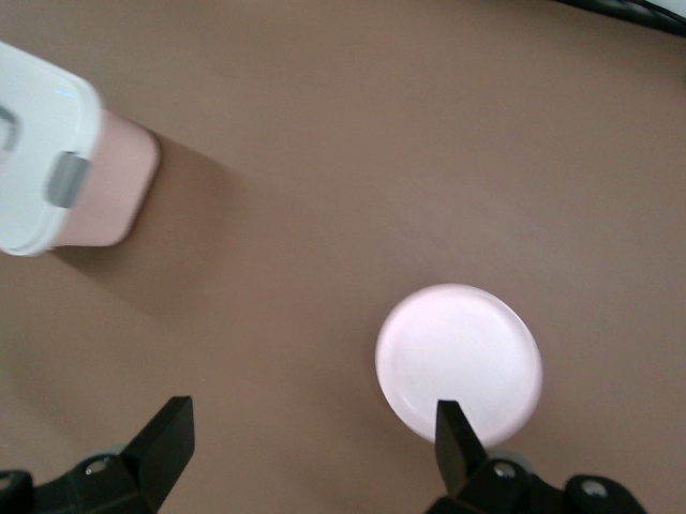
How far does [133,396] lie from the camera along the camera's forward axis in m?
0.629

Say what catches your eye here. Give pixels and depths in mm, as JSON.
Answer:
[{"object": "pink plate", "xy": [460, 363], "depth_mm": 494}, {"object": "box", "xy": [43, 150], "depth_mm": 534}]

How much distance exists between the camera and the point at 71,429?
2.162 ft

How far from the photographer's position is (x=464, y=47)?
0.524m

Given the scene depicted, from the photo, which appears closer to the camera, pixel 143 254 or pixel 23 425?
pixel 143 254

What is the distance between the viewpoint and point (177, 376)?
60.9cm

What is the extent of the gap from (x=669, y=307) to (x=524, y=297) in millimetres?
145

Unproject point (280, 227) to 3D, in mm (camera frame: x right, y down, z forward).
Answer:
(-91, -43, 579)

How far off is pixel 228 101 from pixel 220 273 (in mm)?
259

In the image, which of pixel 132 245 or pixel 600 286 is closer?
pixel 600 286

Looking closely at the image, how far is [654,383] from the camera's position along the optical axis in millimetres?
441

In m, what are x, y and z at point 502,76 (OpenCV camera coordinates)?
(0.193, -0.225, 0.509)

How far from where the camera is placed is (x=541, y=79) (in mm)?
495

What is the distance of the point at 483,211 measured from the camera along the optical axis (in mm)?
503

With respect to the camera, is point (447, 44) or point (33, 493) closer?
point (33, 493)

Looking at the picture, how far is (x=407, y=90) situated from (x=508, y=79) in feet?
0.406

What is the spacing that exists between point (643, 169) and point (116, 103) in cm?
76.2

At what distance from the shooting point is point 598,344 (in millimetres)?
458
